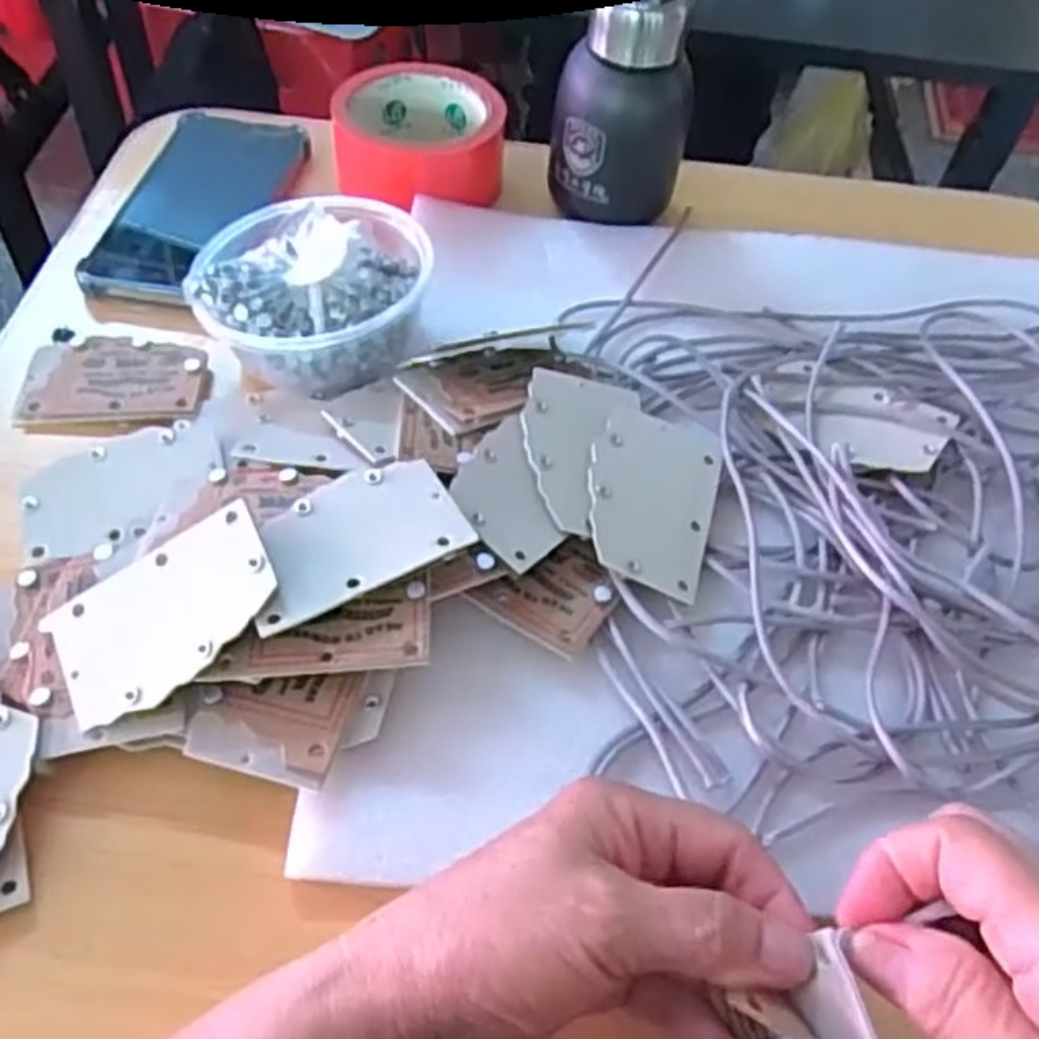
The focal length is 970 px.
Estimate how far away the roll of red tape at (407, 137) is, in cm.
56.3
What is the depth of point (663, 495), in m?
0.402
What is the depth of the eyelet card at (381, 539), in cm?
36.4
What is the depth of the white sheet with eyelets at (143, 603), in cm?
35.1
